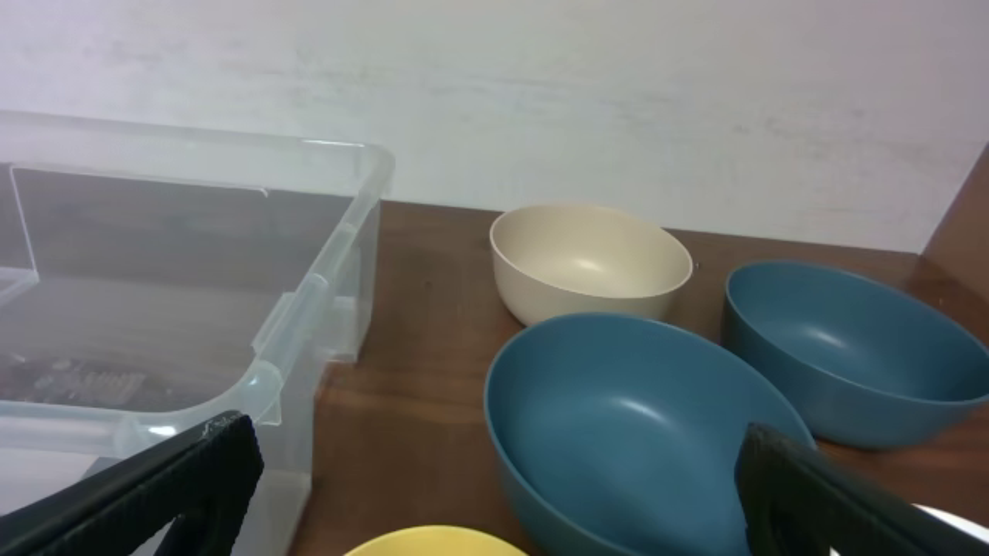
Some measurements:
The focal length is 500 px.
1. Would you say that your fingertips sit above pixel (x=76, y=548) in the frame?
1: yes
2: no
1
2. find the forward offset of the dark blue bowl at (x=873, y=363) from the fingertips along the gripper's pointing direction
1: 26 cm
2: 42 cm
1
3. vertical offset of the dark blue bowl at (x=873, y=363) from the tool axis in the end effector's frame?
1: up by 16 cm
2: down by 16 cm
2
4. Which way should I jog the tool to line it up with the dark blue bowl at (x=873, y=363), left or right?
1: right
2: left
1
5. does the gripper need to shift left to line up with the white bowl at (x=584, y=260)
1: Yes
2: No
2
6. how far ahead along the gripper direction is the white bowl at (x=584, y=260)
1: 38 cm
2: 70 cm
1
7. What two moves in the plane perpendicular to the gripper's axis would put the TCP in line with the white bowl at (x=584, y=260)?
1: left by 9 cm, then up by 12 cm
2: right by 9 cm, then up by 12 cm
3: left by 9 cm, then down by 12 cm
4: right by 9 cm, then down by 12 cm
4
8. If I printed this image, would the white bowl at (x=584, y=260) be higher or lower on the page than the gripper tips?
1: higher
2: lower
1
